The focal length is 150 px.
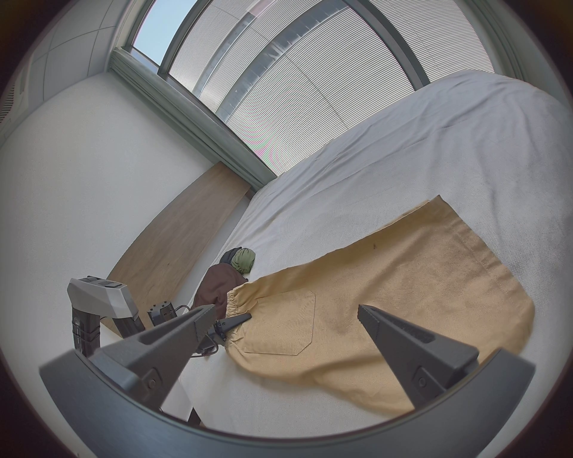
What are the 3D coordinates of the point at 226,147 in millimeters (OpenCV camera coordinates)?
(-506, -690, 1164)

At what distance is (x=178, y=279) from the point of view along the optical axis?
79.8cm

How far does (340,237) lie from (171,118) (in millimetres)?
1683

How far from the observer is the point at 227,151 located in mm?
1190

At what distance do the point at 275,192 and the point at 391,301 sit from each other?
34.53 inches

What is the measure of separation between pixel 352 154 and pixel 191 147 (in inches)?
55.20

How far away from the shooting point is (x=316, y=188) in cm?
57.3

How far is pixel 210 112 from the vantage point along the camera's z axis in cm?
109.8

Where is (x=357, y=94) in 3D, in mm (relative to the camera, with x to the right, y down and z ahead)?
(492, -924, 786)

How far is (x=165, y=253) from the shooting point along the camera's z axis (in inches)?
31.23

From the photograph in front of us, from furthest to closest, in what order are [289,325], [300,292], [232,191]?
1. [232,191]
2. [300,292]
3. [289,325]

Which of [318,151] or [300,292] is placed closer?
[300,292]

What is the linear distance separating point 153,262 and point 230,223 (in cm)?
62.9

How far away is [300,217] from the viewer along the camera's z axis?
0.516 metres

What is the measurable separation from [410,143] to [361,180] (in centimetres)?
19.4

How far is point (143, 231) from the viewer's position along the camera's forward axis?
2.428ft

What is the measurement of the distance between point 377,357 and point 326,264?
166 millimetres

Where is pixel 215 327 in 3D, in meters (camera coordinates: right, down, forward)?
(-0.147, 0.203, 0.270)

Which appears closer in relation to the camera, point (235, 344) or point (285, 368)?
point (285, 368)

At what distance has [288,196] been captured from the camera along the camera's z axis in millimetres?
733

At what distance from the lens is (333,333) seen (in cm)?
18.6

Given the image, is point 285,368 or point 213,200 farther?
point 213,200

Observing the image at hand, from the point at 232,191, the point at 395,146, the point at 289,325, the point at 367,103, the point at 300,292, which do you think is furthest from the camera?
the point at 232,191
